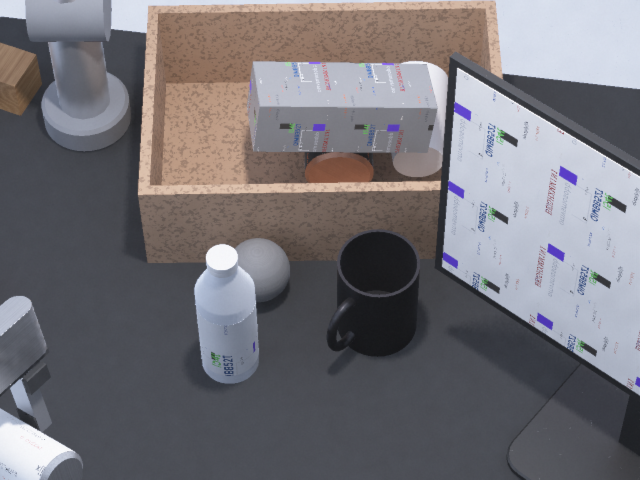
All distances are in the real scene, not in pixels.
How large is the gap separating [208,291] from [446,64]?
1.563ft

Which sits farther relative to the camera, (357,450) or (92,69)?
(92,69)

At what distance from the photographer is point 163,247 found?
1.990m

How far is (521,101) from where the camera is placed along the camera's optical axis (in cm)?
158.5

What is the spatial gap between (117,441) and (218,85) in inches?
18.53

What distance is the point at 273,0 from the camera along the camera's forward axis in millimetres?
3277

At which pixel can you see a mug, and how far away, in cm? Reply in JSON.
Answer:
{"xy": [377, 274], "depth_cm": 196.1}

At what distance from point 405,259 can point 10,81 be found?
1.657 feet

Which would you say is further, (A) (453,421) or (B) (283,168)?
(B) (283,168)

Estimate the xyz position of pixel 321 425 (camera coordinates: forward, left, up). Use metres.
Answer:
(1.894, -0.002, -0.186)

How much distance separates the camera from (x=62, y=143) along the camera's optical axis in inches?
82.57

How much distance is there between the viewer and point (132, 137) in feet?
6.935

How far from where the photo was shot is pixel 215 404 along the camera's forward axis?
1.909m

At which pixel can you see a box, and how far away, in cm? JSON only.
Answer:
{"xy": [340, 107], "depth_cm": 192.8}

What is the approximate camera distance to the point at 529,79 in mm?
2159

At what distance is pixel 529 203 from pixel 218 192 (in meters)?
0.375

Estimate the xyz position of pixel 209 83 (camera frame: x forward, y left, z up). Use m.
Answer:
(2.156, 0.126, 0.178)

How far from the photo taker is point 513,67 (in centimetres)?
318.3
